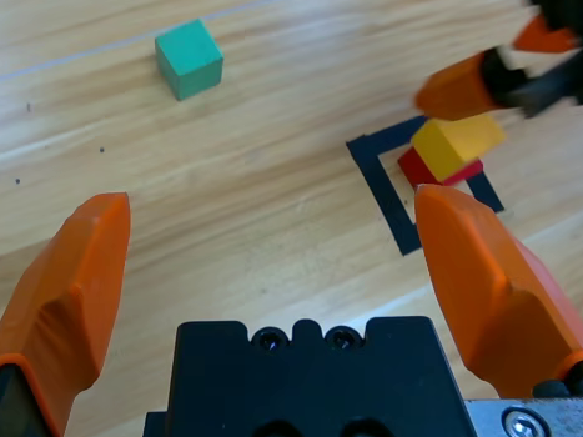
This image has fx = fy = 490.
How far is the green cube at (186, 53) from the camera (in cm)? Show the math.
True size ≈ 5.4 cm
Edge pixels: (175, 28), (204, 90)
Size in the image = √((204 - 175)² + (90 - 28)²) = 68 px
Depth = focal length · true size / size in the image = 490 · 5.4 / 68 = 38.9 cm
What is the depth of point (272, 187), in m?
0.394
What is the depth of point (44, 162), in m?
0.382
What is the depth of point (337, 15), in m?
0.454
